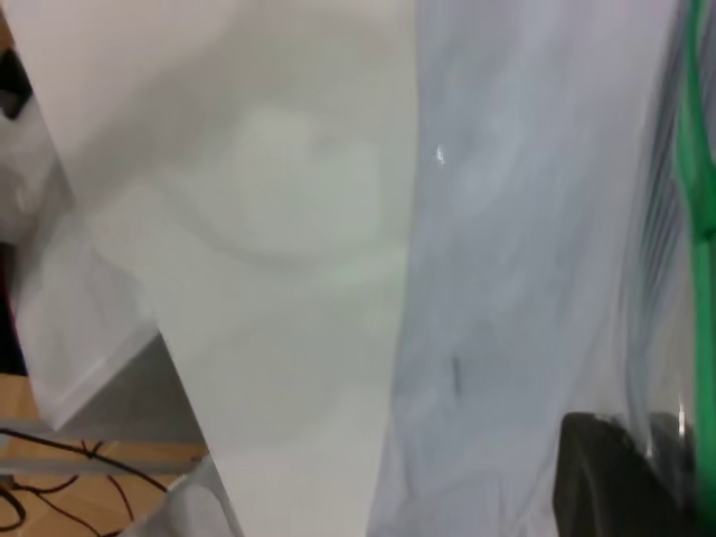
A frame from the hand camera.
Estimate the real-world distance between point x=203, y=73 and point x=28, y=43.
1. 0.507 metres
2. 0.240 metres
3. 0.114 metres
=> 2.
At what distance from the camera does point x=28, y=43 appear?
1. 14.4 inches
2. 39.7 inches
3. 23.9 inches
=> 3.
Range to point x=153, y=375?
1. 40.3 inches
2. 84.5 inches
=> 1.
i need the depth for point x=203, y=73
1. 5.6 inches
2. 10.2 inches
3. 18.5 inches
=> 3.
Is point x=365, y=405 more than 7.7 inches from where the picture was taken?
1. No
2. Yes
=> 2.
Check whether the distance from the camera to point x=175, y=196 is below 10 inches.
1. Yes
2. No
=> 2.
